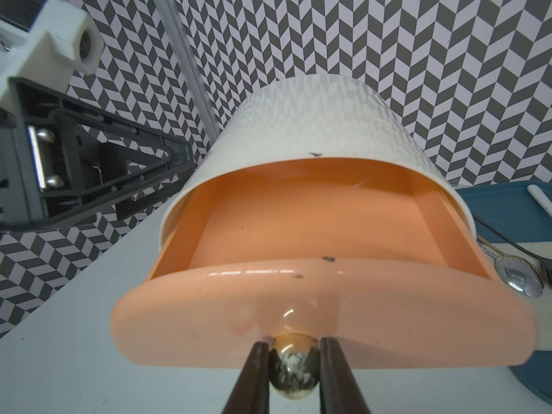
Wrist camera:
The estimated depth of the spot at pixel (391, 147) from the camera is 11.9 cm.
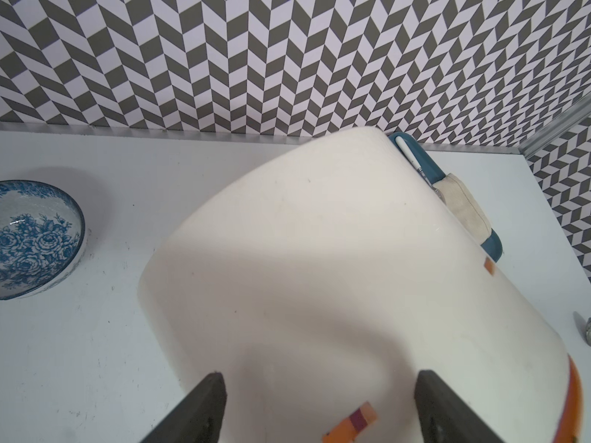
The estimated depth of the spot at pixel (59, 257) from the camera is 29.1 cm.
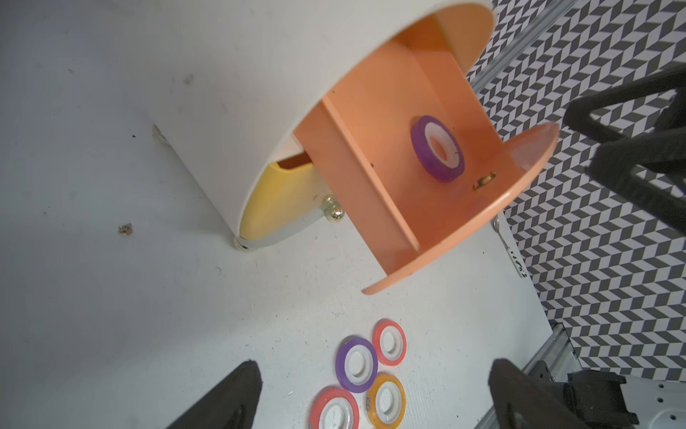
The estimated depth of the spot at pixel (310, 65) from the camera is 9.1 cm.
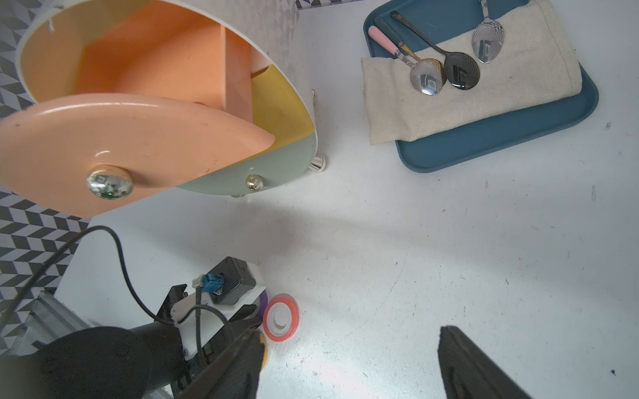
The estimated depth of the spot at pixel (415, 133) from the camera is 30.1 cm.
